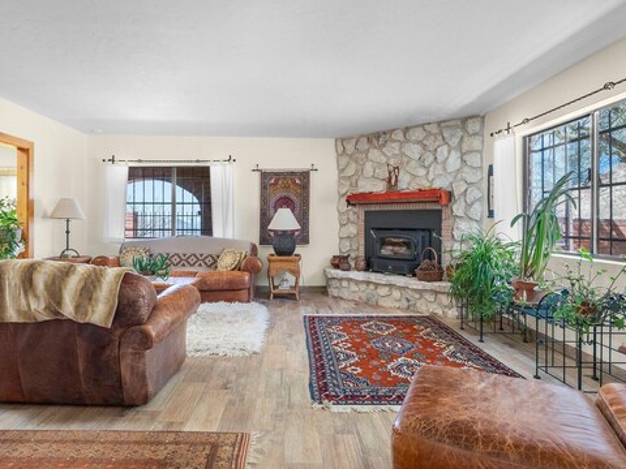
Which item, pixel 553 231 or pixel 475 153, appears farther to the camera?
pixel 475 153

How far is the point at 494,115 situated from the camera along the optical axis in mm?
4674

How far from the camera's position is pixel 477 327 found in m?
4.29

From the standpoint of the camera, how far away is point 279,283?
19.7 feet

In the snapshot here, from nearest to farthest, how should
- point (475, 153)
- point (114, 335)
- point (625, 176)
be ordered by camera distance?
1. point (114, 335)
2. point (625, 176)
3. point (475, 153)

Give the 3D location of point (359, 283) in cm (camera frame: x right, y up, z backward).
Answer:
(64, -70, -547)

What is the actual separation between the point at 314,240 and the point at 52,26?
14.3ft

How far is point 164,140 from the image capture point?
5869 mm

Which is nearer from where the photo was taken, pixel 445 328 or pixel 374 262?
pixel 445 328

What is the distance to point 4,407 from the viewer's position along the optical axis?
2.08 meters

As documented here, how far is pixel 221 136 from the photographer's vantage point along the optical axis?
19.3 feet

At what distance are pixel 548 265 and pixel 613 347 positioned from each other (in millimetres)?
889

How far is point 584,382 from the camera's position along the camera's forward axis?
112 inches

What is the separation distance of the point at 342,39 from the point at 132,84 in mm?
2148

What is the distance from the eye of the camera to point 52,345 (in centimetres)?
200

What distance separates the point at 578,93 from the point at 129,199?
230 inches

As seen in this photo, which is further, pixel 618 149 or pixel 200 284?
pixel 200 284

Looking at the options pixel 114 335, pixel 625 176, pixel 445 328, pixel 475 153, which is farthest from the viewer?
pixel 475 153

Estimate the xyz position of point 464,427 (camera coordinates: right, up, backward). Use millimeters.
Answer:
(475, -612, -1238)

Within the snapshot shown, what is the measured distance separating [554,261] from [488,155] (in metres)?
1.63

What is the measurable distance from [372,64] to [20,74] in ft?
10.7

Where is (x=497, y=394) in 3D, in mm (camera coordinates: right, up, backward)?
(703, -615, -1519)

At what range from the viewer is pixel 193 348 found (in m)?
3.16
